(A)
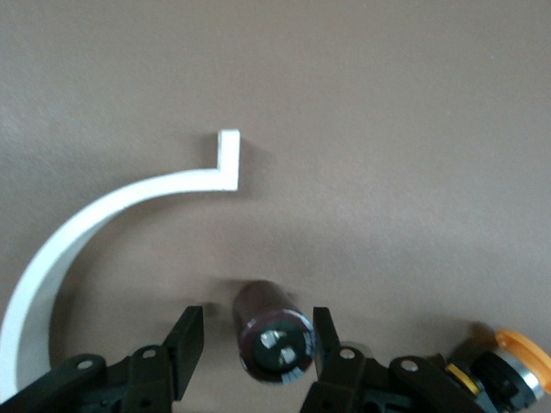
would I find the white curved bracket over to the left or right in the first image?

Left

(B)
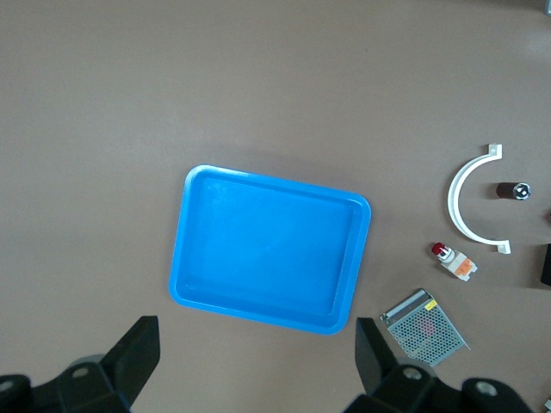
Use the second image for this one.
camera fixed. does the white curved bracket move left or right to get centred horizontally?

Left

